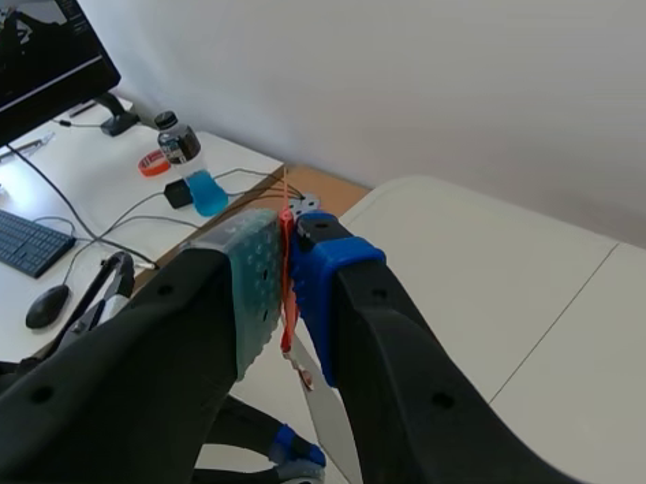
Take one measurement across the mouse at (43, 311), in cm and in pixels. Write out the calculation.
True size: about 9.8 cm
Endpoints: (28, 327), (68, 287)
Apparent size = sqrt((68 - 28)^2 + (327 - 287)^2) = 57 px
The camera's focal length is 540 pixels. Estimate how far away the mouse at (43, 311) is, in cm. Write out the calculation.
Distance = focal length * true size / apparent size = 540 * 9.8 / 57 = 92.8 cm
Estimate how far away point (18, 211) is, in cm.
133.9
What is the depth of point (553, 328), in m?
0.449
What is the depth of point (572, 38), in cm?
55.5
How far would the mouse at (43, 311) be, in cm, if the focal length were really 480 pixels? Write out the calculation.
Distance = focal length * true size / apparent size = 480 * 9.8 / 57 = 82.5 cm
